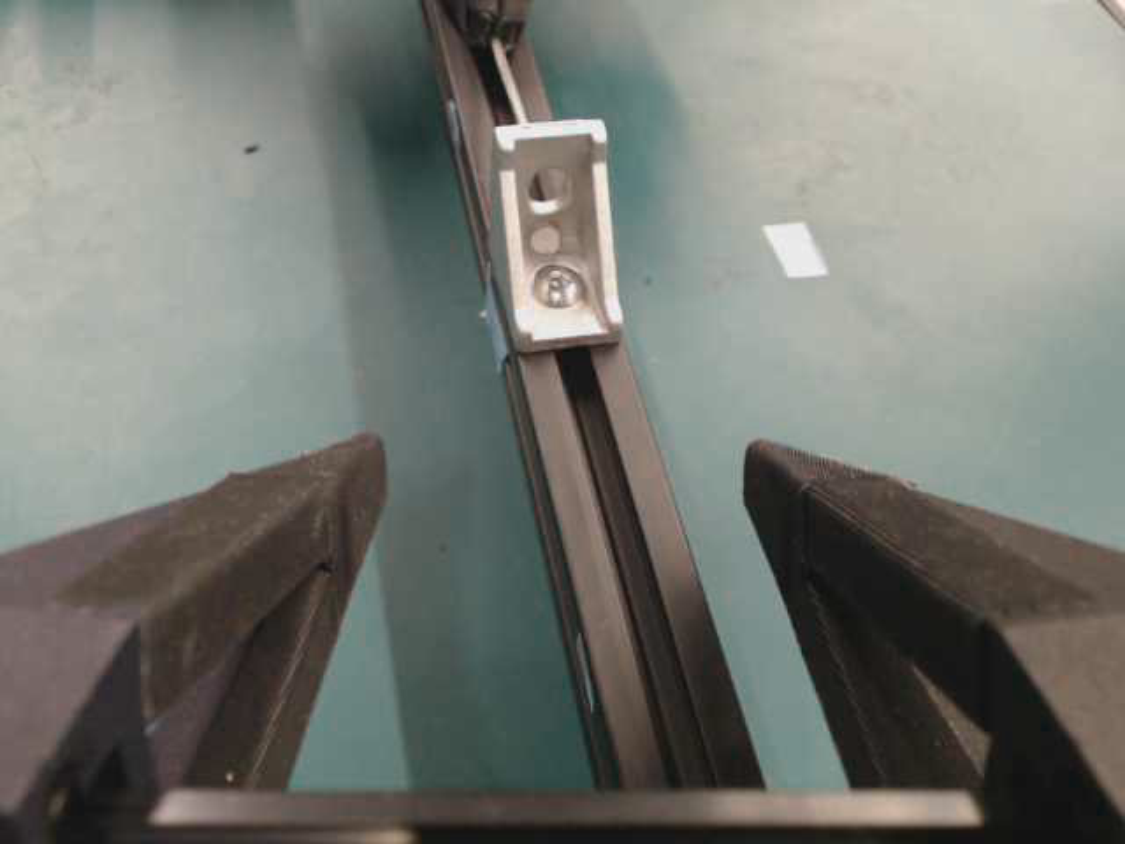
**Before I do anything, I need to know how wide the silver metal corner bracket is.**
21 millimetres

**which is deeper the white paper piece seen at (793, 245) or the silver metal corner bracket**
the white paper piece

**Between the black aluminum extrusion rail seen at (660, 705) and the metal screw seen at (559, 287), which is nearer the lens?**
the black aluminum extrusion rail

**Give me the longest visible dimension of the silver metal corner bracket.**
37 millimetres

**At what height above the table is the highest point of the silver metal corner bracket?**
64 millimetres

